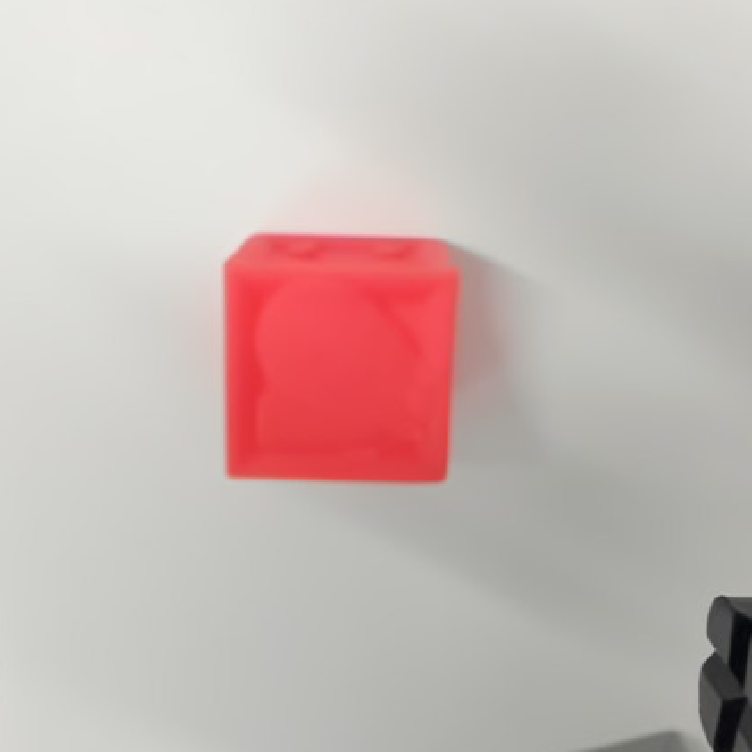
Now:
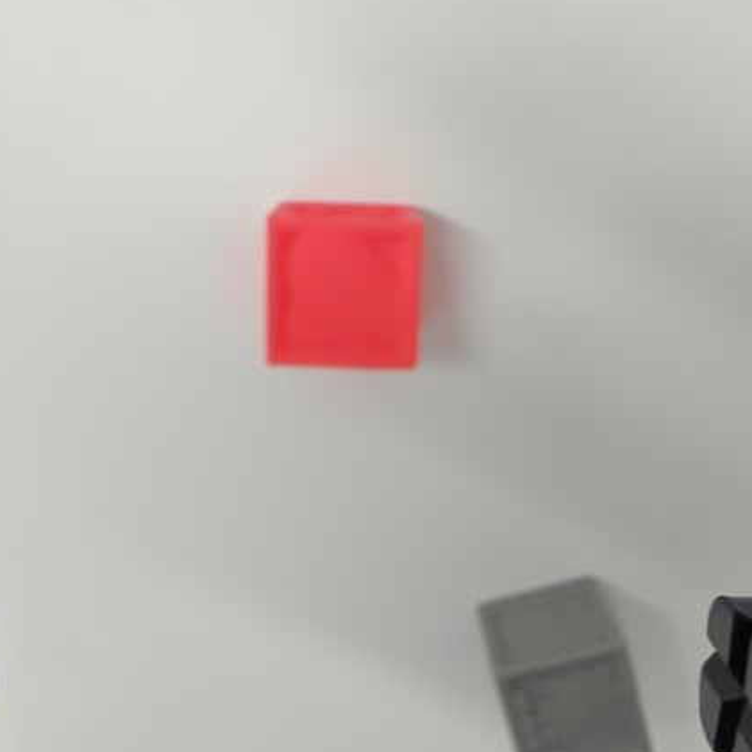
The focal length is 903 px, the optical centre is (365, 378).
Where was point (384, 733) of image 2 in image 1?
out of view
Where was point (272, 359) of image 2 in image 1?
[237, 471]
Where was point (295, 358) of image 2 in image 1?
[271, 468]
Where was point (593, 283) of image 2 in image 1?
[687, 344]
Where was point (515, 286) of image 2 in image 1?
[578, 349]
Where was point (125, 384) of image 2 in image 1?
[40, 484]
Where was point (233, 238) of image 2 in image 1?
[185, 284]
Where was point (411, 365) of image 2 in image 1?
[440, 478]
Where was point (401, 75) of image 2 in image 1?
[420, 56]
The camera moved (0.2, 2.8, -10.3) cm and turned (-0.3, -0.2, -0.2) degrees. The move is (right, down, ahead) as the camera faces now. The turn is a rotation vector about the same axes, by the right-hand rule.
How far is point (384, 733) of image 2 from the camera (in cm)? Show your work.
Same point in image 1: out of view, so can't triangulate
Depth ~ 42.9 cm
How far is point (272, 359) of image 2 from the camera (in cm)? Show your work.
Same point in image 1: (237, 471)
Lens distortion: small
Without the rotation = (237, 471) rotated by (0.3, 0.2, 0.2) degrees = (240, 466)
Disparity in y = 466 - 359 = 107 px
Pixels from centre = 466 - 378 = 88 px
Depth = (focal length * move down - pixels from centre * move ahead) / disparity = (903 * 2.8 - 88 * (-10.3)) / 107 = (2528.4 - (-906.4)) / 107 = 3434.8 / 107 = 32.1 cm
